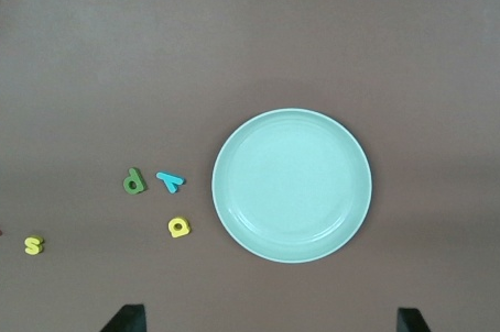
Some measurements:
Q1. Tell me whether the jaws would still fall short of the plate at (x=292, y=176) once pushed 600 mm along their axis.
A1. nope

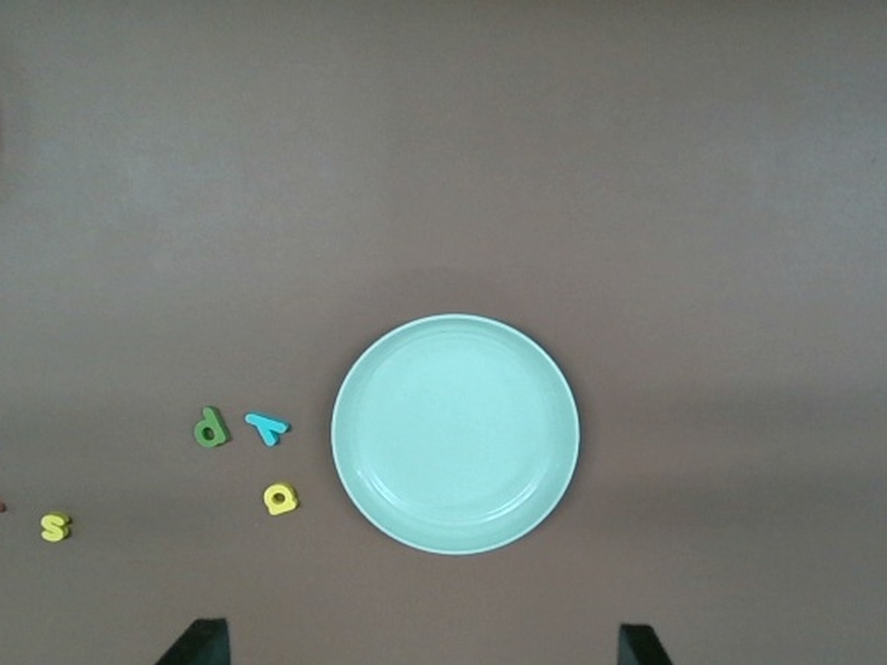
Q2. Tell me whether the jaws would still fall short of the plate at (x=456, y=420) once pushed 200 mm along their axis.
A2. yep

